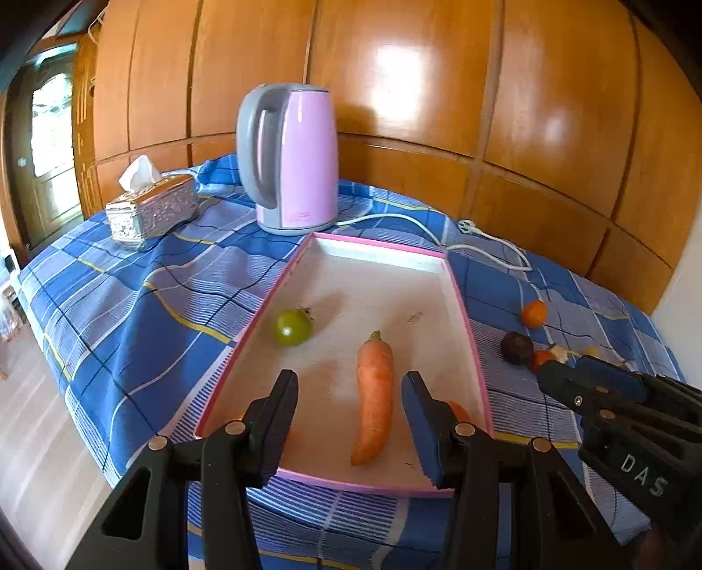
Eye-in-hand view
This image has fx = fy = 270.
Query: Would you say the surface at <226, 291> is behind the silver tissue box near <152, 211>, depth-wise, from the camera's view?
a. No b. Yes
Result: a
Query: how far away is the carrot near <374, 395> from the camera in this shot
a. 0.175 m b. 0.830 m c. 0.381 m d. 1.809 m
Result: a
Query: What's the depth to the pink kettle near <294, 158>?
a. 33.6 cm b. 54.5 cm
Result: a
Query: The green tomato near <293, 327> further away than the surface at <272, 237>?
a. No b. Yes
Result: a
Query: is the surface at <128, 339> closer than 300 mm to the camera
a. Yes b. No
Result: a
